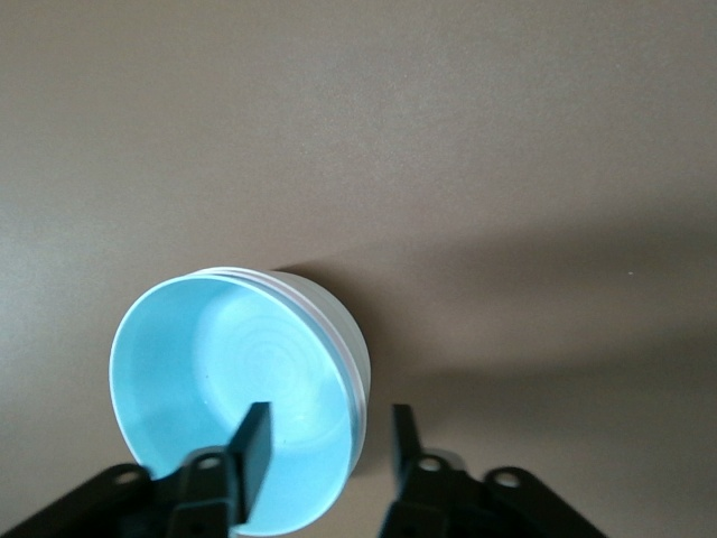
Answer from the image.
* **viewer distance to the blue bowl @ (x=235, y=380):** 23.3 centimeters
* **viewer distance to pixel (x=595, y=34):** 16.9 centimeters
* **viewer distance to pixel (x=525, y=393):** 20.2 centimeters
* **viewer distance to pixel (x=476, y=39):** 18.2 centimeters
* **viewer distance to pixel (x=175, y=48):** 22.6 centimeters
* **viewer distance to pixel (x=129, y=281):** 26.3 centimeters
